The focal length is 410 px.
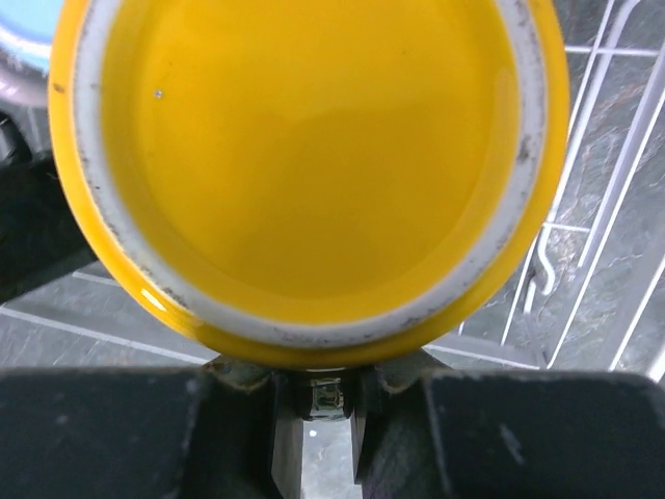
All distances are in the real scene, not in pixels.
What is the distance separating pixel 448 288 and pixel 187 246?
4.5cm

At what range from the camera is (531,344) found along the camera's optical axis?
0.983 feet

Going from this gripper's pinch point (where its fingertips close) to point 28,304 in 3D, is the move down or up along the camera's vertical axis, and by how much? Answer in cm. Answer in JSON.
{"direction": "down", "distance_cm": 4.2}

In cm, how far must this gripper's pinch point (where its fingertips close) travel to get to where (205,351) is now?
28.5

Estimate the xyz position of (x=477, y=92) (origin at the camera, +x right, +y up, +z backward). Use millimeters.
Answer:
(25, 27, -70)

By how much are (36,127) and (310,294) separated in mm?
376

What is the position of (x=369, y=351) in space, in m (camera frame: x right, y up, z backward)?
(0.007, -0.018, -0.072)

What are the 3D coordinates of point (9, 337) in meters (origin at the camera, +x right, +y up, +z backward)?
(-0.383, -0.103, -0.476)

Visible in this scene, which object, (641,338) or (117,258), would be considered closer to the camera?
(117,258)

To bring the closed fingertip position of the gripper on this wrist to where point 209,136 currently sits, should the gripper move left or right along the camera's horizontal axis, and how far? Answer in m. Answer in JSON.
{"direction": "left", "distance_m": 0.020}

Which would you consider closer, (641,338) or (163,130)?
(163,130)

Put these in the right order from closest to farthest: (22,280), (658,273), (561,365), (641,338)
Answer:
1. (22,280)
2. (658,273)
3. (641,338)
4. (561,365)

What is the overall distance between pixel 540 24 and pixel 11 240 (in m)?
0.27

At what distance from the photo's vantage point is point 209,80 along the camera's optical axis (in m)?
0.07

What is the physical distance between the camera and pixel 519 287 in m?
0.28

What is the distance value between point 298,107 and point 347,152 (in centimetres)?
1.2

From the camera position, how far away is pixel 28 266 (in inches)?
9.03

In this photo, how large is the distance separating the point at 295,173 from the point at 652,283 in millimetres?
285

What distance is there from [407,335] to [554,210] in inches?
9.03

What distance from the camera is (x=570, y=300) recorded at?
0.912ft

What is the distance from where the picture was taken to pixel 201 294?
65 mm

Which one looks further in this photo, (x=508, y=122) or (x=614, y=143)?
(x=614, y=143)

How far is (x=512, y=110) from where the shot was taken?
0.07 m

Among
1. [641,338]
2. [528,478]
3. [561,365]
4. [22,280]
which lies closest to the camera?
[528,478]

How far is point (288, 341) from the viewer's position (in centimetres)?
6.7

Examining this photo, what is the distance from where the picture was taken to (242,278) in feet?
0.23

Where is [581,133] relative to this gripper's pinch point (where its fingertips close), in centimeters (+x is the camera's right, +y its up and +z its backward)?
(14.7, 8.5, -8.5)
